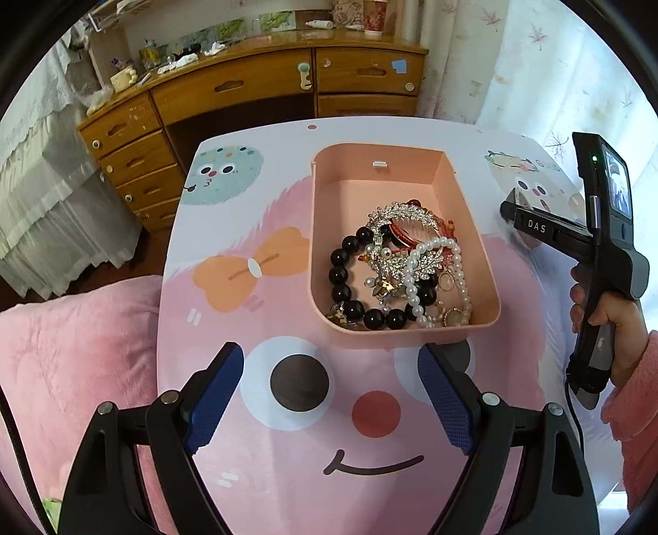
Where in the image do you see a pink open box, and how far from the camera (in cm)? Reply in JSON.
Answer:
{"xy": [325, 264], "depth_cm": 18.1}

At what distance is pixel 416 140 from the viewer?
297 mm

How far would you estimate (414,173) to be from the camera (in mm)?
238

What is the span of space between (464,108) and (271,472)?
76.2cm

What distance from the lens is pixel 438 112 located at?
1.916 ft

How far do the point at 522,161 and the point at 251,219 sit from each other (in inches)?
16.96

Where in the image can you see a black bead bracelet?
[349,284]

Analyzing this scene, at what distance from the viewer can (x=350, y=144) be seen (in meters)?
0.211

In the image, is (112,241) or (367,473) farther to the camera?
(112,241)

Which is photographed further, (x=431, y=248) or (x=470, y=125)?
(x=470, y=125)

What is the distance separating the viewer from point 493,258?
20.9 centimetres

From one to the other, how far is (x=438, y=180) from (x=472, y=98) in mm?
448

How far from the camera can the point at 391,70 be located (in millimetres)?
541

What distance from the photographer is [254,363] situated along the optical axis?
17.1cm

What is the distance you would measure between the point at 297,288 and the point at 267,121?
0.708 m

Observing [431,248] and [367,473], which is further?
[431,248]

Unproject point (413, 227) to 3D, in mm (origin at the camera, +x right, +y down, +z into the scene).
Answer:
(70, -42, 199)

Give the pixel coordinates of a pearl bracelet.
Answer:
[436, 280]

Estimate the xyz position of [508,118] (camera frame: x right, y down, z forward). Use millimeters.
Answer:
(396, -352, 365)

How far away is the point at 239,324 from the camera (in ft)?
0.607

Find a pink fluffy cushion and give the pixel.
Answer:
(74, 354)
